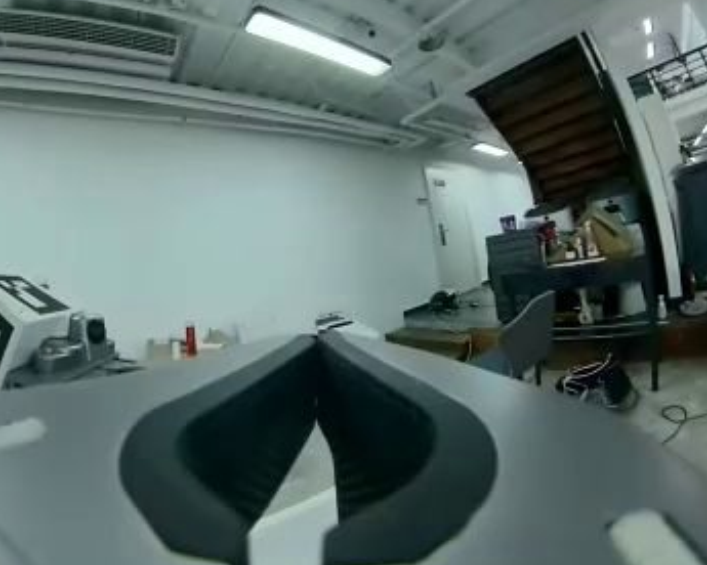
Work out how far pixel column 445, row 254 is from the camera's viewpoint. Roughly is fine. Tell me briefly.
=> Maybe 4.6 m.
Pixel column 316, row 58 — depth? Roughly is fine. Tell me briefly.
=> Roughly 2.2 m from the viewpoint.
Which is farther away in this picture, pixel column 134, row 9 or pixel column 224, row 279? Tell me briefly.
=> Pixel column 224, row 279, by depth.
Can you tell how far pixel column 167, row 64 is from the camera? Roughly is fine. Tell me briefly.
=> It's about 1.6 m away.
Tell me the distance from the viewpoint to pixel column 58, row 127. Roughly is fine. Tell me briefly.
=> I'd say 1.6 m.
